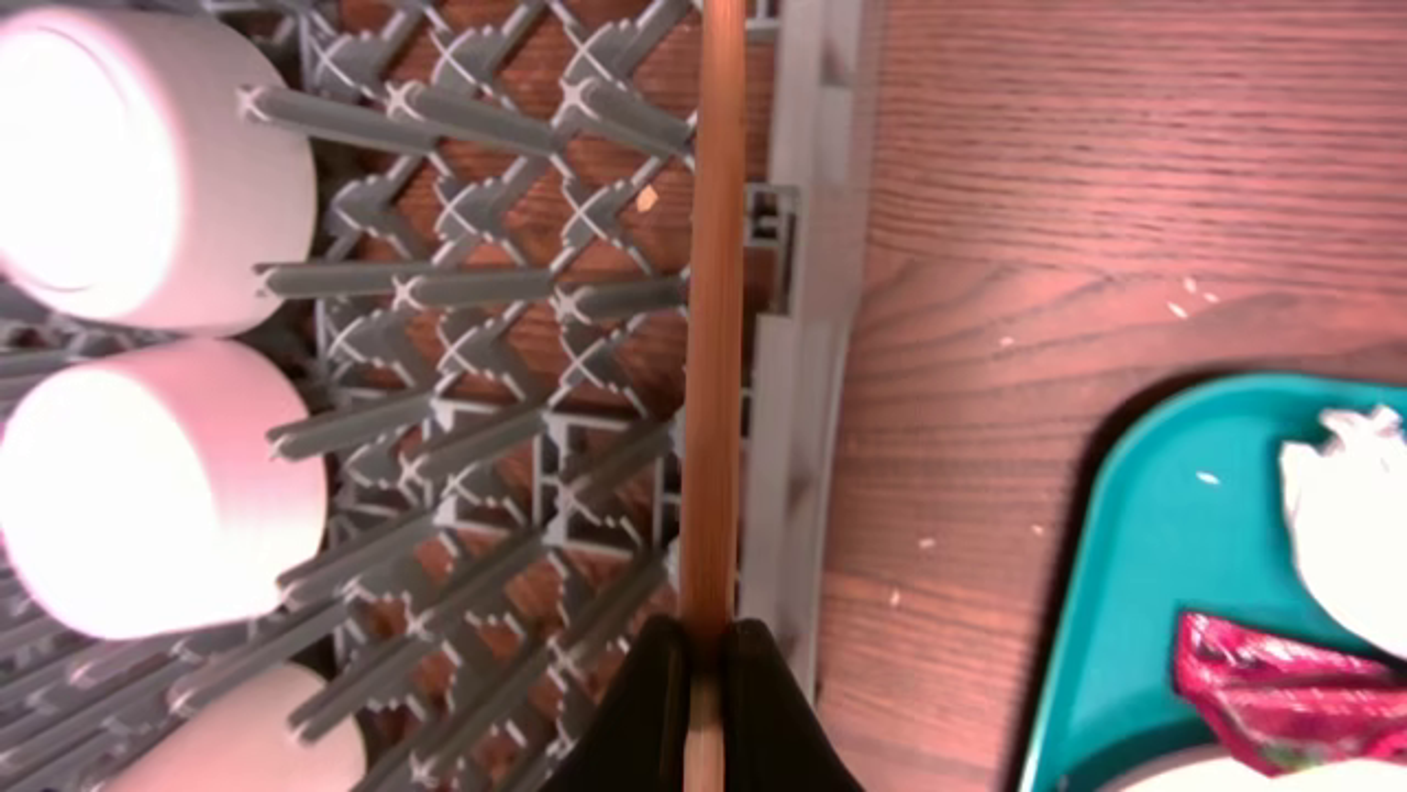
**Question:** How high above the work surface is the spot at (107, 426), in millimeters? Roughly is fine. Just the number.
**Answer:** 100

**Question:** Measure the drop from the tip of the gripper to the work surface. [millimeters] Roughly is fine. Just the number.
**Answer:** 185

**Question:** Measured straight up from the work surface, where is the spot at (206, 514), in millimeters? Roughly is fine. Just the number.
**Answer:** 96

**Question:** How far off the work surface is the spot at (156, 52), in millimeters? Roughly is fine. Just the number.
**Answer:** 94

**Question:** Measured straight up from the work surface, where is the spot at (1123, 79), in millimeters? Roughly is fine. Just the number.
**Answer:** 0

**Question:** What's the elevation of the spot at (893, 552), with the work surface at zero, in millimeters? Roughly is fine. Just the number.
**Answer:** 0

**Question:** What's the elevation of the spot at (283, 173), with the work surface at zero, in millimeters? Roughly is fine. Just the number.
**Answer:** 70

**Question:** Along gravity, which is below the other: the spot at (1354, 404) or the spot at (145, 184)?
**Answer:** spot at (1354, 404)

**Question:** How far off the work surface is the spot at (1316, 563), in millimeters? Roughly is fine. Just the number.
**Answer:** 22

